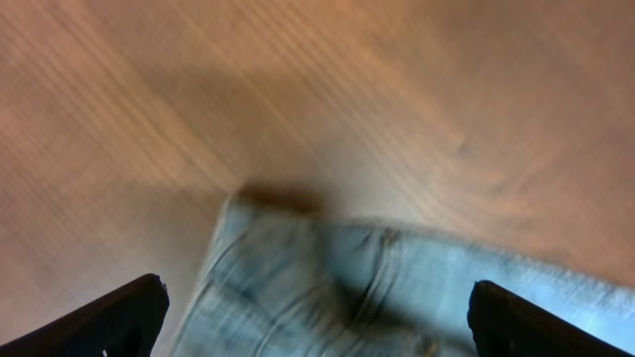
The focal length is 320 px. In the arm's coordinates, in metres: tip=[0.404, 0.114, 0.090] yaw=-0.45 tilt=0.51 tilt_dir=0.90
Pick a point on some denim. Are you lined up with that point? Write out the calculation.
Denim: pixel (318, 288)
Going straight down, the gripper lands at: (297, 242)
Error right in the picture ≈ 0.013 m
Error up in the picture ≈ -0.027 m
Picture right, in the arm's axes = (cos(yaw), sin(yaw)) = (cos(-0.45), sin(-0.45)) = (0.900, -0.435)
Picture up, in the arm's axes = (-sin(yaw), cos(yaw)) = (0.435, 0.900)
Move = error right · picture right + error up · picture up = 0.013 · (0.900, -0.435) + (-0.027) · (0.435, 0.900) = (0.000, -0.030) m
New position = tip + move = (0.404, 0.114) + (0.000, -0.030) = (0.404, 0.084) m
Length of the move = √(0.000² + (-0.030)²) = 0.030 m
Lined up (within 0.02 m)? 0.030 ≥ 0.02, so no
